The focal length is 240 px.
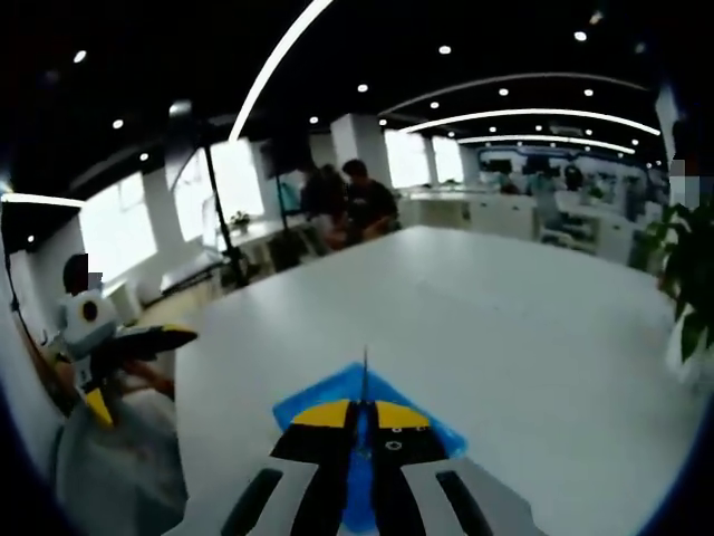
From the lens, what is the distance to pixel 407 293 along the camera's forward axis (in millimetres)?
543

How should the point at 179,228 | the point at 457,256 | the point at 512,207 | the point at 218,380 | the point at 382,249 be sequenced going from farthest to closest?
the point at 179,228, the point at 512,207, the point at 382,249, the point at 457,256, the point at 218,380

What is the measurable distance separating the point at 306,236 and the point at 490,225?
202.2cm

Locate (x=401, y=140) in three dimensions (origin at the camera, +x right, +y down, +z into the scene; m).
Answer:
(0.929, -3.280, 4.554)

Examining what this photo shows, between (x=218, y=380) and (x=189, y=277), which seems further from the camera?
(x=189, y=277)

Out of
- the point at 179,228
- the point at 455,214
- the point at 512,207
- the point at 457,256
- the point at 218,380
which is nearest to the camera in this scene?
the point at 218,380

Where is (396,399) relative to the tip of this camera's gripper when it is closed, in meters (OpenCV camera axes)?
(0.035, 0.057, 0.101)

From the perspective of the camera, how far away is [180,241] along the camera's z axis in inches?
126.20

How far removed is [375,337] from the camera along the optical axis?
409mm

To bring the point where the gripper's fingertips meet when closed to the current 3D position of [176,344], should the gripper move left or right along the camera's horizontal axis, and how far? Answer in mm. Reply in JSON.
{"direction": "left", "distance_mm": 211}

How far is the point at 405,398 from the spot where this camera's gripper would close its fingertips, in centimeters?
10.9

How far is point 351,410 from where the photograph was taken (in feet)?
0.300

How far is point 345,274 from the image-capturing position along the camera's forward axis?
2.353ft

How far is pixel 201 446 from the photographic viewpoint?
0.695ft

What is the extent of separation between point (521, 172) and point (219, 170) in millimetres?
6043

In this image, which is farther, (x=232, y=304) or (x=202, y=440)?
(x=232, y=304)

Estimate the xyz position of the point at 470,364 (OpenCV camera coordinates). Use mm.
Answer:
(162, 116, 306)

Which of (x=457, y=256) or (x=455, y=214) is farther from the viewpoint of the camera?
(x=455, y=214)

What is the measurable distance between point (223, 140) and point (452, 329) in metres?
4.498

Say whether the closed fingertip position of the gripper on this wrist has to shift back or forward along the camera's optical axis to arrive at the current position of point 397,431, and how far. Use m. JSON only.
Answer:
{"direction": "back", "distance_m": 0.048}

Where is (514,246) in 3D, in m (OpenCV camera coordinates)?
(0.574, -0.146, 0.732)

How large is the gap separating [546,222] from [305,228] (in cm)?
217.0

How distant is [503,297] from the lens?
0.450m

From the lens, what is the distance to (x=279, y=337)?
45.0 cm

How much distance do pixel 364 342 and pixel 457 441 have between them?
0.843ft

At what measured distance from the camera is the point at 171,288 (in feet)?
1.985

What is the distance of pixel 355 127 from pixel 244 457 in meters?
4.314
